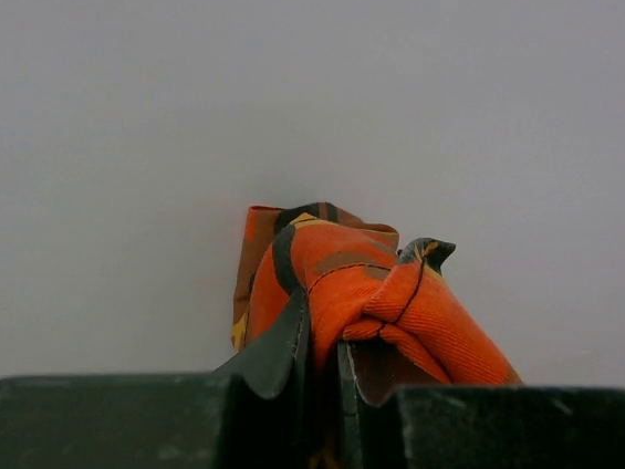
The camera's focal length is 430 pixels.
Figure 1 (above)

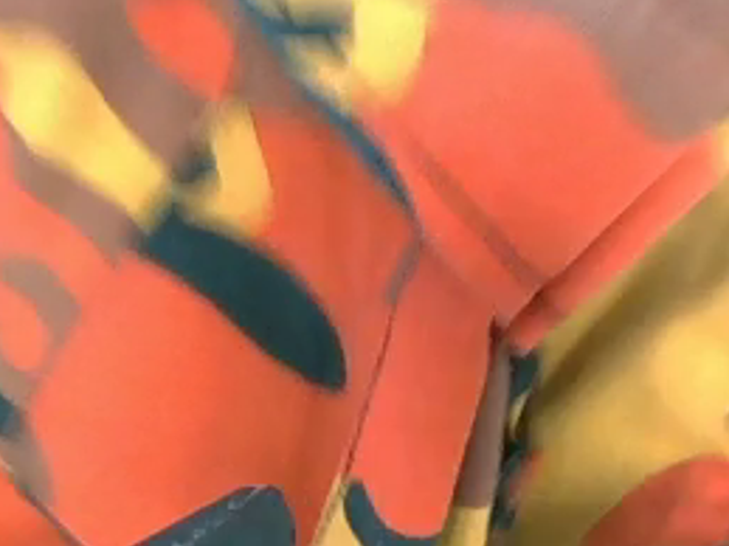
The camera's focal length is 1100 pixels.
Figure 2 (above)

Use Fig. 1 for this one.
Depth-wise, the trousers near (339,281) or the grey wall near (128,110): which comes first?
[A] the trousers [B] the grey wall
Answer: [A] the trousers
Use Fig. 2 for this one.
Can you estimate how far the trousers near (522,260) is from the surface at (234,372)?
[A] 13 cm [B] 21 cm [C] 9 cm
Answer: [C] 9 cm
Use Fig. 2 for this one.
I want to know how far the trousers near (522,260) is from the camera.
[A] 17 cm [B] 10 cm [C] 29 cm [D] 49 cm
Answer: [A] 17 cm
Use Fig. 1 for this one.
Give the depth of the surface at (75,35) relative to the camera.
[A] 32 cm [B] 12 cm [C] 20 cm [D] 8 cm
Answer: [C] 20 cm
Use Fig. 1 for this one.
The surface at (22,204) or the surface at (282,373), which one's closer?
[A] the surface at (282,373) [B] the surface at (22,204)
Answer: [A] the surface at (282,373)
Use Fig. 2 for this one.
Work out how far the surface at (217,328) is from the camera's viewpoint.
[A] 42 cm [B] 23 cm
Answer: [B] 23 cm
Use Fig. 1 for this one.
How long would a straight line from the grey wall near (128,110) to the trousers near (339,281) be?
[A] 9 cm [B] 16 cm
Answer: [B] 16 cm
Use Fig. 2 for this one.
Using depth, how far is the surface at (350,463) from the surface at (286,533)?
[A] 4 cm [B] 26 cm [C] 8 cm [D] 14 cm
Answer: [A] 4 cm
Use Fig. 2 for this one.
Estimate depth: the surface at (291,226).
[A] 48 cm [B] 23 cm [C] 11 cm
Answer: [B] 23 cm
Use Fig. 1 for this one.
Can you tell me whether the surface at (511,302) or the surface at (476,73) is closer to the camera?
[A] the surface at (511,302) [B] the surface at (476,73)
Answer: [B] the surface at (476,73)
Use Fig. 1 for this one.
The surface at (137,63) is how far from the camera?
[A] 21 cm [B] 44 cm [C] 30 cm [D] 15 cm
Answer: [A] 21 cm
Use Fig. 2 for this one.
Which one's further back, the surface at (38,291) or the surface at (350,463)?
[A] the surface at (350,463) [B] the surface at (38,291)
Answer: [B] the surface at (38,291)
